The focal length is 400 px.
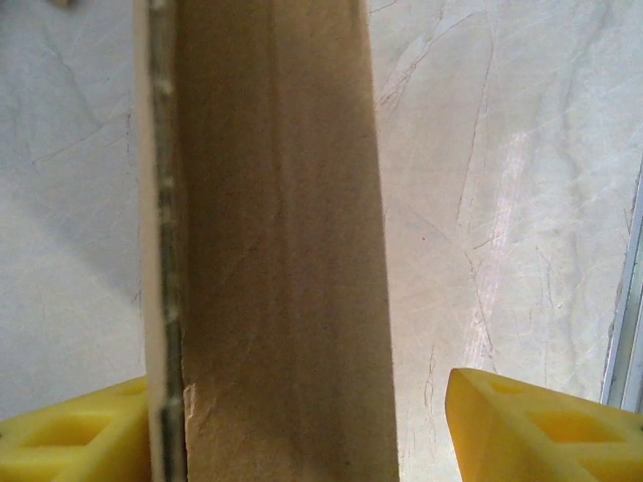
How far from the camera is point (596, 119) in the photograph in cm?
21.1

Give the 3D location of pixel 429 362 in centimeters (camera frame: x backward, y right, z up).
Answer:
(-20.9, 6.0, -6.4)

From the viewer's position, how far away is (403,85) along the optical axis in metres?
0.212

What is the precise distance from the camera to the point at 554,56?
0.212 metres

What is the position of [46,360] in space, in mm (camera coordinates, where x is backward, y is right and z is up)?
(-211, -145, -64)

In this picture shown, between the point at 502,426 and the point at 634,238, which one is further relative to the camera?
the point at 634,238

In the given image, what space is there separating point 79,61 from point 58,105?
0.027 meters

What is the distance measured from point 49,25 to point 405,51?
0.195 metres

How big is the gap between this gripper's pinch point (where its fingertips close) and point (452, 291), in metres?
0.138

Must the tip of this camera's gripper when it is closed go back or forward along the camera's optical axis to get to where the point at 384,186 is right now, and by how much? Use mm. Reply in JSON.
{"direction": "forward", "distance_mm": 118}

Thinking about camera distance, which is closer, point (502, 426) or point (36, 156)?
point (502, 426)

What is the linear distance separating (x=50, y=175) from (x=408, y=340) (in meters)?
0.213

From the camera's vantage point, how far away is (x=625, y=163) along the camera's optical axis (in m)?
0.210

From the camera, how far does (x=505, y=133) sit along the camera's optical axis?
0.211 metres

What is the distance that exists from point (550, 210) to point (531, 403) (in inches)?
6.67

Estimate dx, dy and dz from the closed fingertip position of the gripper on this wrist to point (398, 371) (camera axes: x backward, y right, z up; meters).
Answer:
(-0.117, 0.043, -0.033)

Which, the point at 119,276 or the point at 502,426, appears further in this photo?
the point at 119,276

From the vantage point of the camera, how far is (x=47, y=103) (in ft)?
0.701

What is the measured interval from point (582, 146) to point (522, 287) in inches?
3.27

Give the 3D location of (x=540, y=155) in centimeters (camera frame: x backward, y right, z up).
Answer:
(-21.1, 12.1, 4.7)

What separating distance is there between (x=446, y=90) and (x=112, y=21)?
0.612 feet

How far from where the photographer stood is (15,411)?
211 millimetres

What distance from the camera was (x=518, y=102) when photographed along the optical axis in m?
0.211

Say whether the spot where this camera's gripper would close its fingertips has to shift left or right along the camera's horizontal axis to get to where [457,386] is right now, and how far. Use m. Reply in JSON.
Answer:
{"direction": "right", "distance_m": 0.031}

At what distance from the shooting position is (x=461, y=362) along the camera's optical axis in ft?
0.686
